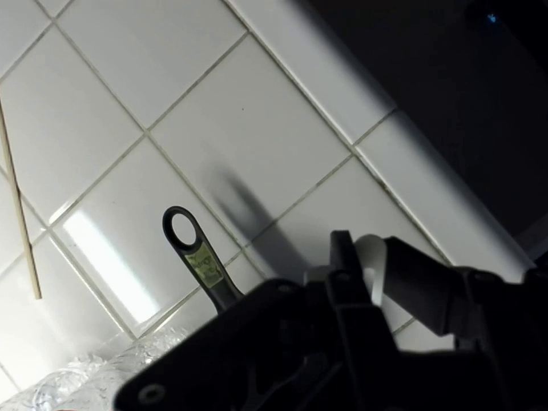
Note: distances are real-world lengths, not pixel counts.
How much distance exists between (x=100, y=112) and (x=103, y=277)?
0.413 ft

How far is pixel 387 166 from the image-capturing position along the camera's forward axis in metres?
0.275

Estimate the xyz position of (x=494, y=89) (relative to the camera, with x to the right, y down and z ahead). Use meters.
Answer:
(0.572, -0.302, 1.061)

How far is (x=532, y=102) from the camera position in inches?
40.73

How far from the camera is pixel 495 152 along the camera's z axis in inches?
42.00

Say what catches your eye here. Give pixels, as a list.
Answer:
- black ring-ended handle (204,262)

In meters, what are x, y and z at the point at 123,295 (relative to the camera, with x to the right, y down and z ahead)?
(-0.115, 0.069, 0.327)

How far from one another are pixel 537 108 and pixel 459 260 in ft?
3.216

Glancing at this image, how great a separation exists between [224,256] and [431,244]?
0.474 feet

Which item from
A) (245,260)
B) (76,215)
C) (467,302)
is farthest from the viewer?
(76,215)

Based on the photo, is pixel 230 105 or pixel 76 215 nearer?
pixel 230 105

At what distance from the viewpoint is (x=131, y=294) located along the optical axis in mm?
326

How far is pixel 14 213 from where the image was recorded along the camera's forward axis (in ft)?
1.131

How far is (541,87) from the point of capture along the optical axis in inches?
40.35

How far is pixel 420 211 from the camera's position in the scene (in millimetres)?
272

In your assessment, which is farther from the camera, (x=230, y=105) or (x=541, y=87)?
(x=541, y=87)

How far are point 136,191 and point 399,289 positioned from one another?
23.4 centimetres

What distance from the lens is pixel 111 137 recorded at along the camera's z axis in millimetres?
322
